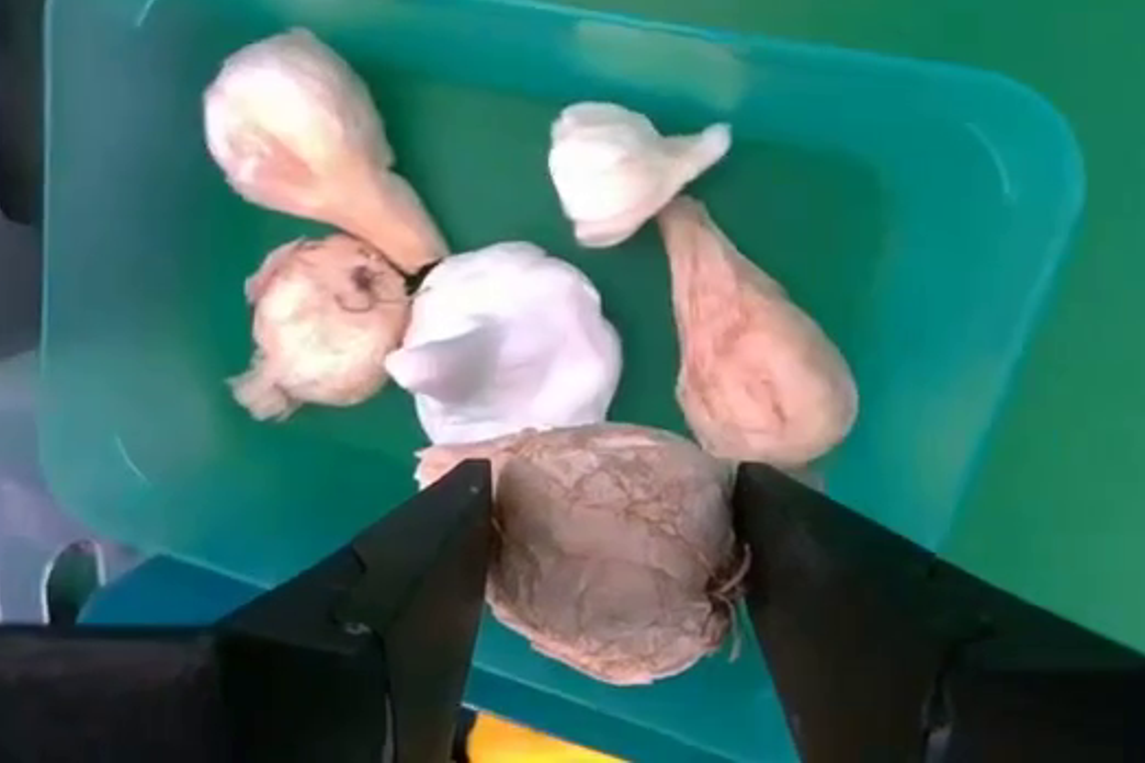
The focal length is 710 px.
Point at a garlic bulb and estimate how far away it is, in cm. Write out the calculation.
Pixel: (621, 169)
Endpoints: (551, 175), (696, 175)
Span in the image = 696 - 551 = 145 px
Physical span ≈ 3.4 cm
Depth = focal length · physical span / span in the image = 710 · 3.4 / 145 = 16.6 cm
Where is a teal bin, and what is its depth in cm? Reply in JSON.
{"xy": [893, 189], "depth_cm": 16.7}
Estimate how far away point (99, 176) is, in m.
0.158
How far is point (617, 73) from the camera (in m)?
0.164
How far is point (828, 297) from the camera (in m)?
0.175
